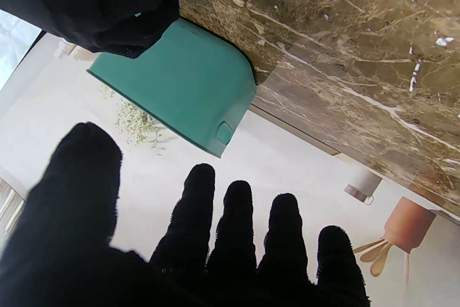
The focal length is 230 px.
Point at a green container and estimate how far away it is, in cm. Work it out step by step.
Position in the image: (188, 82)
Edges: (152, 116), (208, 32)
Size in the image = √((208 - 152)² + (116 - 32)²) = 101 px
True size ≈ 14.5 cm
Distance = focal length · true size / size in the image = 230 · 14.5 / 101 = 33.0 cm
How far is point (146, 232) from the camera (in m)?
0.67
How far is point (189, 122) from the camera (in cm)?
32.0
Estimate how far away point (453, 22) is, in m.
0.13
